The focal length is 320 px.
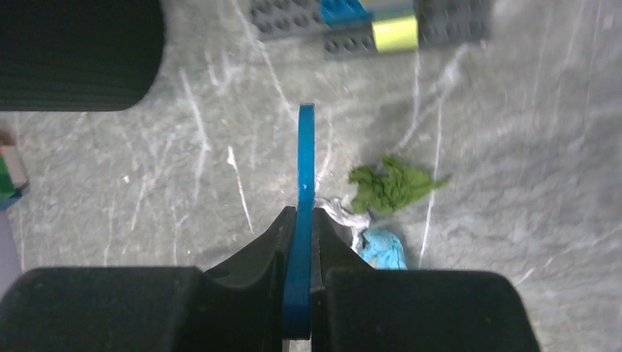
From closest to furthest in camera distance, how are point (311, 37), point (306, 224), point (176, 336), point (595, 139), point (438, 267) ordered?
point (176, 336) → point (306, 224) → point (595, 139) → point (438, 267) → point (311, 37)

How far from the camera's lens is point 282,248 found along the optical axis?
0.322 feet

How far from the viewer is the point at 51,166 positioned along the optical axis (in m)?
0.488

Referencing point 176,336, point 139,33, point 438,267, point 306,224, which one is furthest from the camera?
point 139,33

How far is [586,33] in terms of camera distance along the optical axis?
22.2cm

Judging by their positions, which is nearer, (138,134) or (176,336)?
(176,336)

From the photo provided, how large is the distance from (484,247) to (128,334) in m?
0.283

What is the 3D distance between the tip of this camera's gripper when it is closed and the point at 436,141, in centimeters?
16.6

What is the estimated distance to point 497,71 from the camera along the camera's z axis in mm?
245

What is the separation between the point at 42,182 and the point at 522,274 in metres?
0.655

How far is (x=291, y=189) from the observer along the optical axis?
32.6 cm

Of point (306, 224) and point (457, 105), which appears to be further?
point (457, 105)

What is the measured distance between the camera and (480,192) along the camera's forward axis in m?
0.258

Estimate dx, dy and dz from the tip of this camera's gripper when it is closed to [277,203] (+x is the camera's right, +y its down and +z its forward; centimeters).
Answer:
(-3.5, 1.2, 18.6)

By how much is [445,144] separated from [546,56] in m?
0.093

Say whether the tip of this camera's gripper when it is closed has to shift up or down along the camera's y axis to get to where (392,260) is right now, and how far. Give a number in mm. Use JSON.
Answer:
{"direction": "down", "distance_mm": 56}

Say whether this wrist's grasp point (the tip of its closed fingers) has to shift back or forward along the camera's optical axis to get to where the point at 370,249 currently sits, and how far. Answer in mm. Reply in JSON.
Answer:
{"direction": "forward", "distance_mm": 125}

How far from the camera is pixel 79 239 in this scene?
480 millimetres

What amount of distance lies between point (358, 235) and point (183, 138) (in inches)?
9.33

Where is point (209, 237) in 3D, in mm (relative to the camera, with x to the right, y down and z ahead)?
(-127, 75, 377)

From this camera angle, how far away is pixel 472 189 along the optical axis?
26.1 cm

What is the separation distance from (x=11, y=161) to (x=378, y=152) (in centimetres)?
59.2

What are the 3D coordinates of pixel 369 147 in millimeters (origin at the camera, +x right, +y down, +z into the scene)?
(48, -25, 291)

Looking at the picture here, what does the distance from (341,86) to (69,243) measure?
0.492m

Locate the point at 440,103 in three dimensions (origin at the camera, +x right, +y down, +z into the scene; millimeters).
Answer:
(103, -59, 264)

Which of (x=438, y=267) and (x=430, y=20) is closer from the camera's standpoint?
(x=430, y=20)

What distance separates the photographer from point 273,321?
83 millimetres
